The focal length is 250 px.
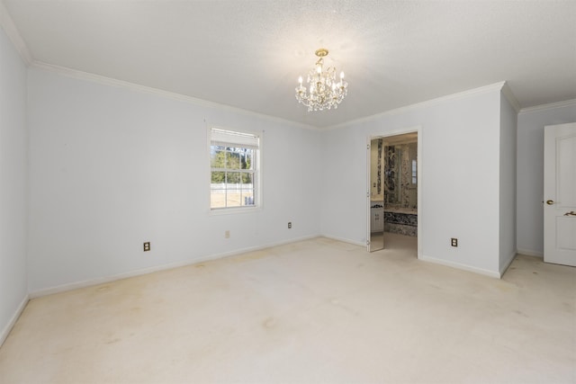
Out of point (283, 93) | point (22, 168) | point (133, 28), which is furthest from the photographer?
point (283, 93)

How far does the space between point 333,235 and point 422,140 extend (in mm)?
2471

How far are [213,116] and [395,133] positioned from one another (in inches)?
118

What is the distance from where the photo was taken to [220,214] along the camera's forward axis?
3.99 metres

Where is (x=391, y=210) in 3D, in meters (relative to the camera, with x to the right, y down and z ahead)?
(2.65, 0.48, 6.34)

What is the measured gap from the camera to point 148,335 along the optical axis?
6.39 feet

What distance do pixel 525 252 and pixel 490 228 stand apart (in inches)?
66.9

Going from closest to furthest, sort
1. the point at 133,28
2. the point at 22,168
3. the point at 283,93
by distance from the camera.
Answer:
the point at 133,28
the point at 22,168
the point at 283,93

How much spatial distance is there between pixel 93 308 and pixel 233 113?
3.11 metres

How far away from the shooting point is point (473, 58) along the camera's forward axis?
2.46m

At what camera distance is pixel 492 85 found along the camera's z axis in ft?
10.2

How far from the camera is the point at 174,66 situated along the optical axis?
8.75 ft

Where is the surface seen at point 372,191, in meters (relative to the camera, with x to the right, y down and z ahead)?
(1.94, -0.02, 5.74)

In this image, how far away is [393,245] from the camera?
476 cm

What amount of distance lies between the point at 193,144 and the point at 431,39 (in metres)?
3.11

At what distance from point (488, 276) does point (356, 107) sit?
2.96 meters

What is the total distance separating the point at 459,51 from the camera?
7.68ft

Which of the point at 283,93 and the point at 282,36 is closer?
the point at 282,36

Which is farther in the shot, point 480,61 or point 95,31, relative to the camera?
point 480,61

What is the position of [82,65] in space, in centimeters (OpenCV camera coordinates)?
(-217, -134, 263)

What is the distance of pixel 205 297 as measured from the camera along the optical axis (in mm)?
2615

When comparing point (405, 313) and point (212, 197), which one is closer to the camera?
point (405, 313)

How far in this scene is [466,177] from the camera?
342cm
